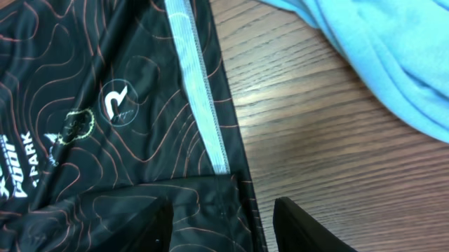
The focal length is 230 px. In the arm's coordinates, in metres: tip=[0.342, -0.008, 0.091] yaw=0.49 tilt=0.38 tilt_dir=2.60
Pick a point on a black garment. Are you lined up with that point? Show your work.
Black garment: pixel (103, 150)
Where the gripper would land: (246, 154)
Gap right in the image ≈ -0.142 m
Gap up in the image ≈ -0.005 m
Image right, in the arm's axes = (cos(yaw), sin(yaw)) = (cos(0.49), sin(0.49)) = (0.882, 0.471)
Image up, in the arm's axes = (-sin(yaw), cos(yaw)) = (-0.471, 0.882)
Move = gap right × image right + gap up × image up = -0.142 × (0.882, 0.471) + (-0.005) × (-0.471, 0.882) = (-0.123, -0.071) m
New position = tip + move = (0.342, -0.008) + (-0.123, -0.071) = (0.219, -0.079) m
Length of the move = √((-0.123)² + (-0.071)²) = 0.142 m
Lined up (within 0.02 m)? 0.142 ≥ 0.02, so no
